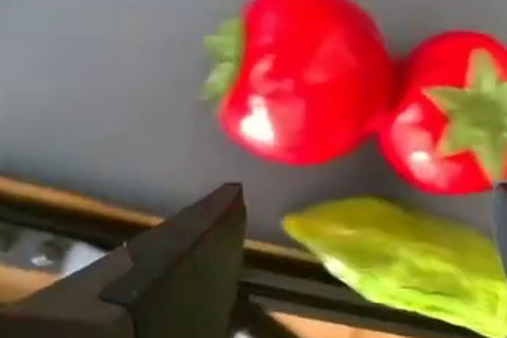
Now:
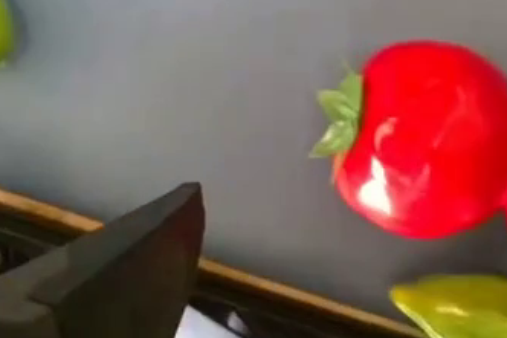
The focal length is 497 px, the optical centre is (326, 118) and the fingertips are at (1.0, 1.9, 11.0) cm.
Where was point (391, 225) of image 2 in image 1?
[273, 154]
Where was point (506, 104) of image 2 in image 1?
[371, 43]
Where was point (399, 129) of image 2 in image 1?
[276, 68]
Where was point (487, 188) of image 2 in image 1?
[359, 118]
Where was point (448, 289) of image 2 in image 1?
[333, 213]
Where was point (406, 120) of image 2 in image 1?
[282, 60]
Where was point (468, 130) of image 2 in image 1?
[338, 67]
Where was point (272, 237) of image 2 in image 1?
[167, 178]
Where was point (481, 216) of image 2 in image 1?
[355, 142]
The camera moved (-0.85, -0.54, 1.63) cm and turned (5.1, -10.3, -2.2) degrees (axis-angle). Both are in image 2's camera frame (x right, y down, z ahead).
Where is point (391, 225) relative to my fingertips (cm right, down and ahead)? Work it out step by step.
Match in image 1: (273, 154)
Lens distortion: small
With the camera's turn undone = (273, 154) rotated by (-5.1, 10.3, 2.2) degrees = (360, 198)
Shift in x = 360 − 391 = -31 px
Pixels from centre = 360 − 326 = 34 px
Depth = (focal length × move right − pixels from centre × move ahead) / shift = (497 × (-0.85) − 34 × 1.63) / (-31) = (-422.45 − 55.42) / (-31) = -477.87 / (-31) = 15.4 cm
Right of the camera = (x − centre x) × depth / focal length = (391 − 326) × 15.4 / 497 = 2.0 cm
Down from the camera = (y − centre y) × depth / focal length = (225 − 118) × 15.4 / 497 = 3.3 cm
From the fingertips = (right, down, depth) − fingertips = (2.0, 3.3, 15.4) − (1.0, 1.9, 11.0) = (1.0, 1.4, 4.4) cm
Between the fingers? no
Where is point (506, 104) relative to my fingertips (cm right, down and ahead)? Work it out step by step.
Match in image 1: (371, 43)
Lens distortion: small
With the camera's turn undone = (371, 43) rotated by (-5.1, 10.3, 2.2) degrees = (465, 90)
Shift in x = 465 − 506 = -41 px
Pixels from centre = 465 − 326 = 139 px
Depth = (focal length × move right − pixels from centre × move ahead) / shift = (497 × (-0.85) − 139 × 1.63) / (-41) = (-422.45 − 226.57) / (-41) = -649.02 / (-41) = 15.8 cm
Right of the camera = (x − centre x) × depth / focal length = (506 − 326) × 15.8 / 497 = 5.7 cm
Down from the camera = (y − centre y) × depth / focal length = (104 − 118) × 15.8 / 497 = -0.4 cm
From the fingertips = (right, down, depth) − fingertips = (5.7, -0.4, 15.8) − (1.0, 1.9, 11.0) = (4.7, -2.3, 4.8) cm
Between the fingers? no
